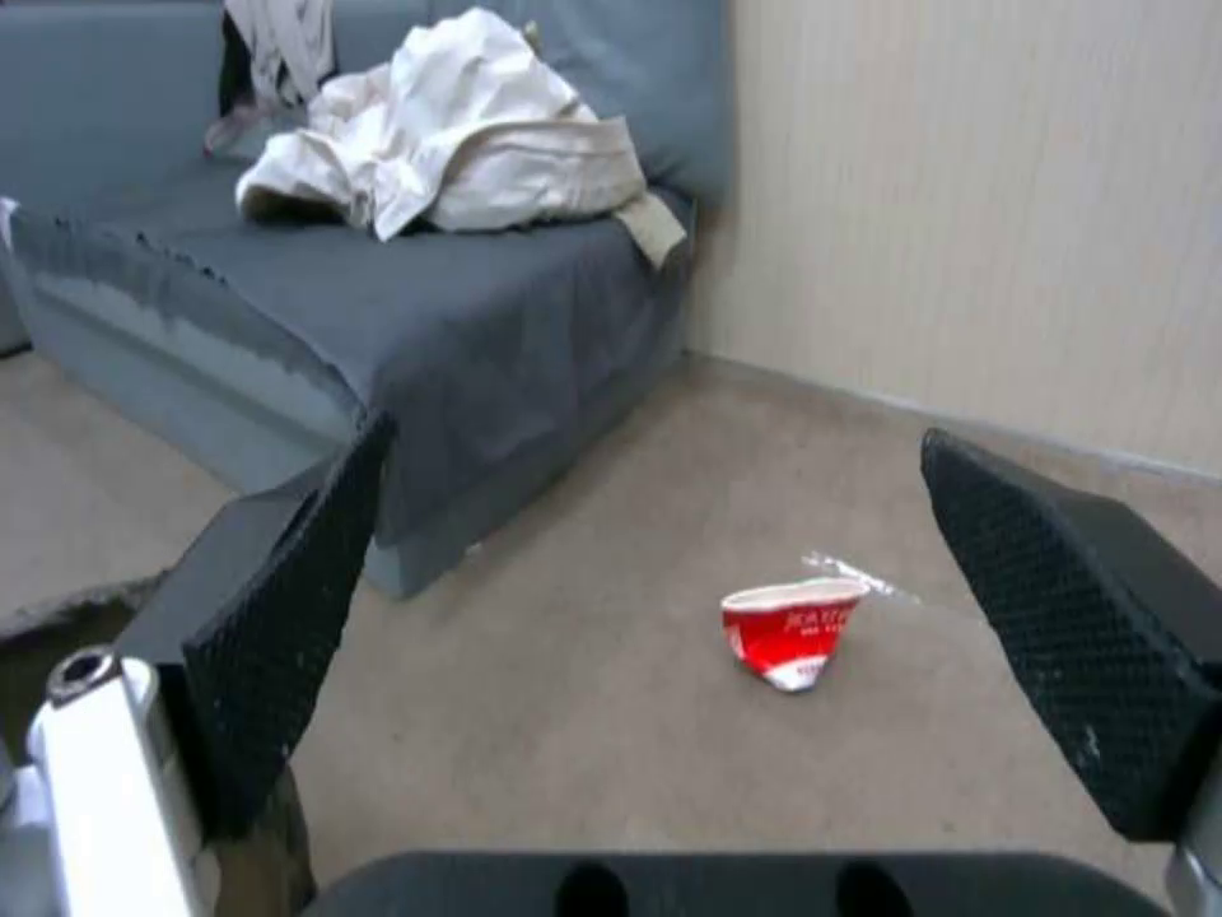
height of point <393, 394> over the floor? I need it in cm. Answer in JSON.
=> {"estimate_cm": 23.5}
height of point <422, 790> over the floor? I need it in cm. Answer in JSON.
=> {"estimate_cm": 0.0}
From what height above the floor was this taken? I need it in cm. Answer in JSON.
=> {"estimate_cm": 48.5}
